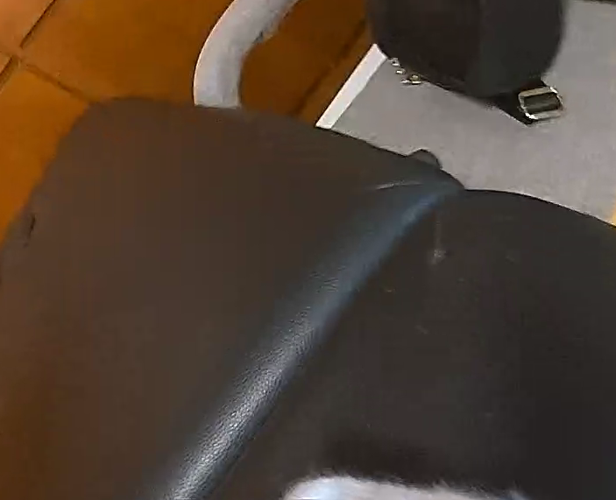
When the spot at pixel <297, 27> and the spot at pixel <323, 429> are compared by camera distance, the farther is the spot at pixel <297, 27>.
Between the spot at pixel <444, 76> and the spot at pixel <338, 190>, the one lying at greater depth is the spot at pixel <444, 76>.
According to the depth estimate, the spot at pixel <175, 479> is 21.1 cm from the camera.
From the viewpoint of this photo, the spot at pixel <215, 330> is 24.4 cm away.
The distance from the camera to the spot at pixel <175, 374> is 24.8 cm.
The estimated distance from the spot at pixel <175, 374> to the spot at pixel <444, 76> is 37.5 cm.
